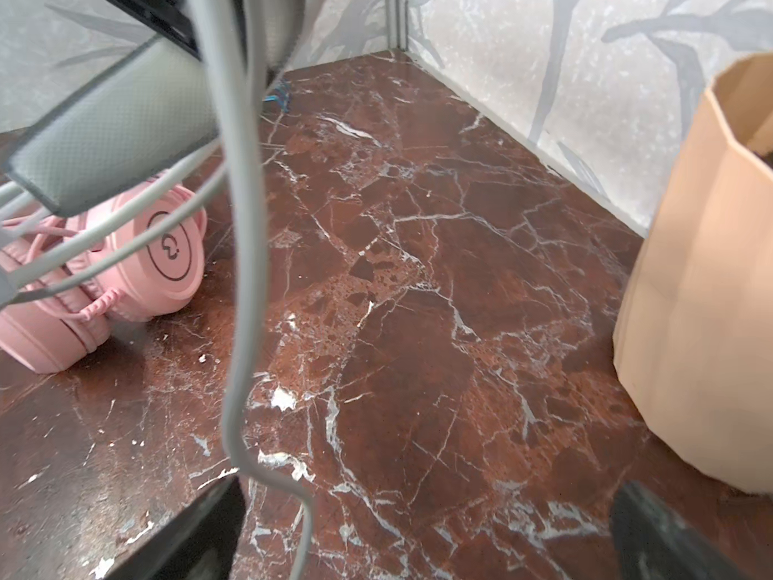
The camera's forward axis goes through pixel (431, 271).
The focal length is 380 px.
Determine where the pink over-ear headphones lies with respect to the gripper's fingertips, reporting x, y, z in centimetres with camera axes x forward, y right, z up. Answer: [15.1, -24.0, 2.1]
